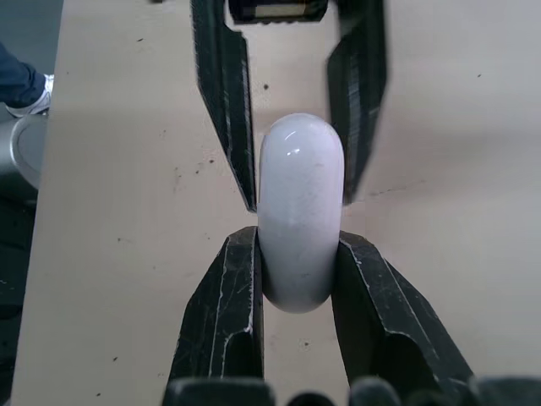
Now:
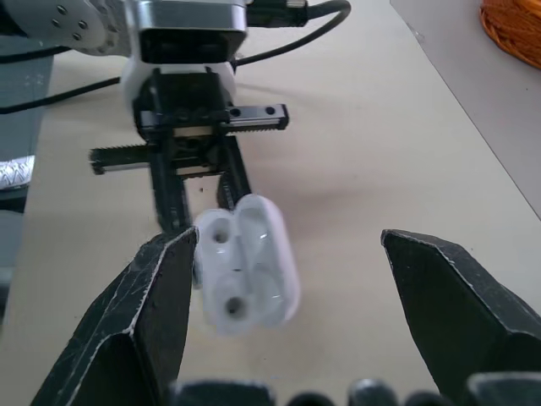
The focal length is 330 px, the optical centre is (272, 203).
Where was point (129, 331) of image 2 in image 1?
on the gripper
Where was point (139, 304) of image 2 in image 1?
on the gripper
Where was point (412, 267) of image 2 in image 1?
on the gripper
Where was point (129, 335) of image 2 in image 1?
on the gripper
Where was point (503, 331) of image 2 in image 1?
on the gripper
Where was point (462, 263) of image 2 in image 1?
on the gripper
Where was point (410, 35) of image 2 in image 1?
out of view
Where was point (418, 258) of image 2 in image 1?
on the gripper
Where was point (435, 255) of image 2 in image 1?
on the gripper
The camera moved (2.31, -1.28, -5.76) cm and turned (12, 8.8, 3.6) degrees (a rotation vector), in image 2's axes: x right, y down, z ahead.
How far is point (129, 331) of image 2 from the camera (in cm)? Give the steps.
Same point in image 1: it moves with the camera, so can't triangulate
Estimated depth ~ 5.8 cm
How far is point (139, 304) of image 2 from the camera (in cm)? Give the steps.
Same point in image 1: it moves with the camera, so can't triangulate
Estimated depth ~ 6.3 cm
